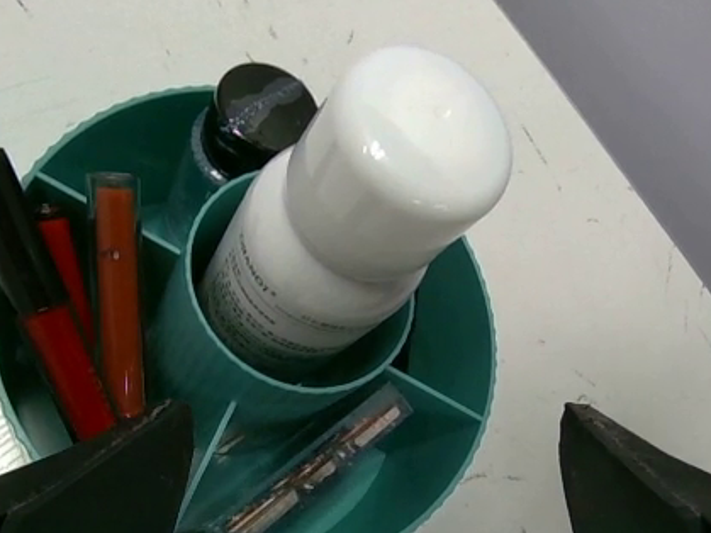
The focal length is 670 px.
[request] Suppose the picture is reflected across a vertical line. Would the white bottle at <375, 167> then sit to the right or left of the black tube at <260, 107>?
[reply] left
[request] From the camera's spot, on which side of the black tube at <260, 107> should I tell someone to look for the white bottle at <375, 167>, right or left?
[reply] right
